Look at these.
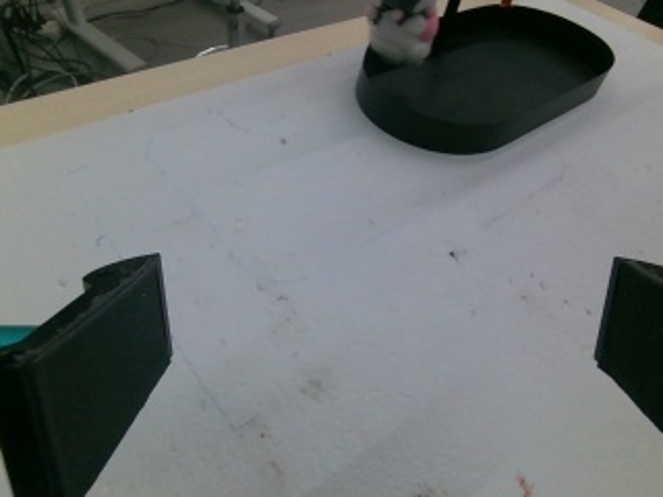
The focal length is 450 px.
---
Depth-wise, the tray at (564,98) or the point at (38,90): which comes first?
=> The tray at (564,98).
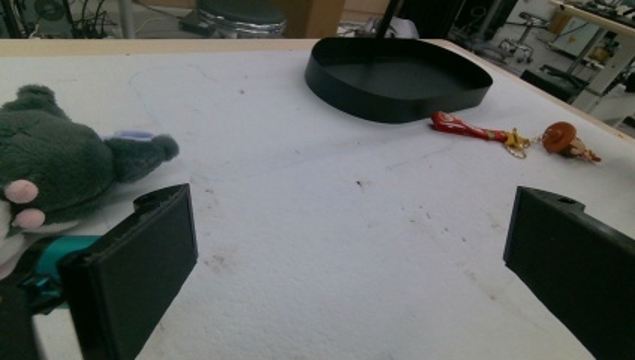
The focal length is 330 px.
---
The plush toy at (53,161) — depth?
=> 5.8 inches.
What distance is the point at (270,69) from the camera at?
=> 15.0 inches.
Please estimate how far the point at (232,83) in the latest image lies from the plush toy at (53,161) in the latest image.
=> 8.4 inches.
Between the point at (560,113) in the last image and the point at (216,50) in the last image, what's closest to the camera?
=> The point at (216,50) in the last image.
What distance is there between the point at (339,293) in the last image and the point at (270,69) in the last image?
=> 11.2 inches.
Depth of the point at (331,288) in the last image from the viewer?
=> 7.3 inches.
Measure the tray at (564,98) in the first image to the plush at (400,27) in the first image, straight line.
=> 6.2 inches.
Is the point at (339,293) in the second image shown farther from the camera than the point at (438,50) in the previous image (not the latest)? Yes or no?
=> No.
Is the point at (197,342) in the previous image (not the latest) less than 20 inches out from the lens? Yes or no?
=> Yes.
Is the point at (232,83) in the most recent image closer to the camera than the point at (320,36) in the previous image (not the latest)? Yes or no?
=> Yes.
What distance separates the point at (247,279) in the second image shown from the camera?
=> 7.0 inches.
